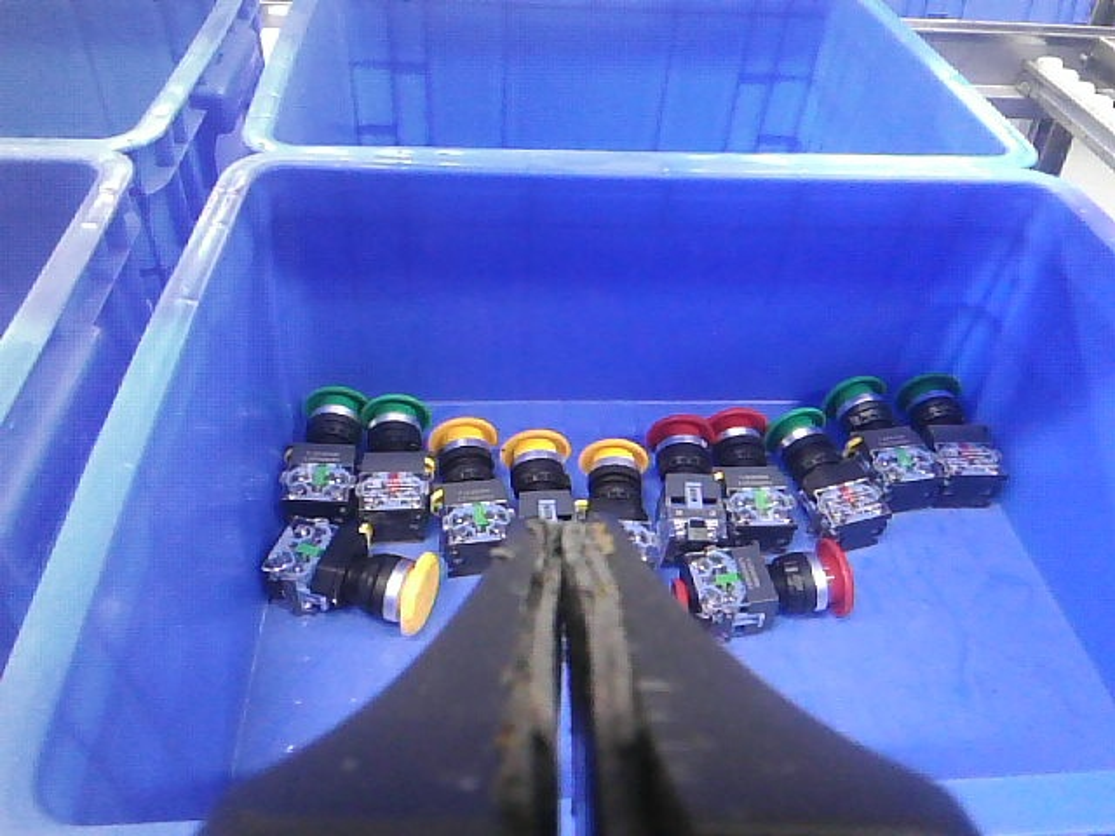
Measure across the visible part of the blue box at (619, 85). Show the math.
Real size ≈ 42.5 cm
Edge pixels: (260, 85), (966, 85)
Size in the image = 966 − 260 = 706 px
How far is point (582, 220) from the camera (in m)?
0.439
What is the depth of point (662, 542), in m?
0.434
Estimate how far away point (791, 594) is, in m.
0.410
